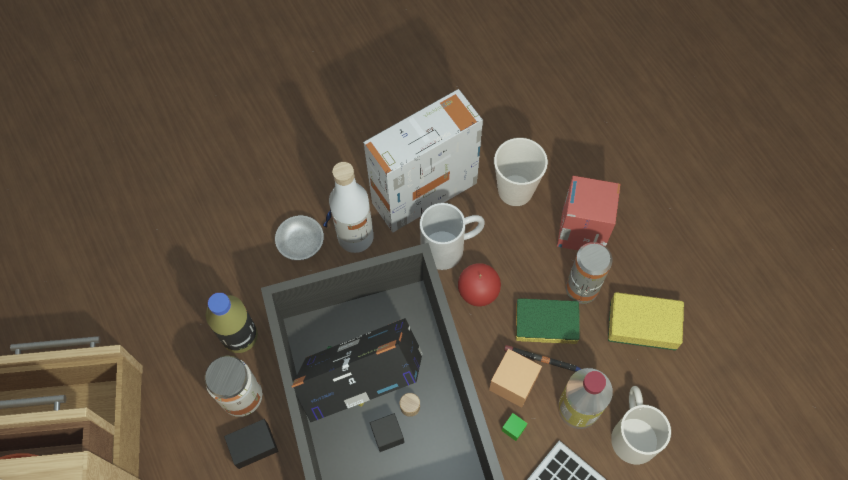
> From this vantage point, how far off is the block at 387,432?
4.4ft
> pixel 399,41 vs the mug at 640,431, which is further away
pixel 399,41
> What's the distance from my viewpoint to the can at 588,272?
4.5ft
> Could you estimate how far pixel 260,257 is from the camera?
5.0ft
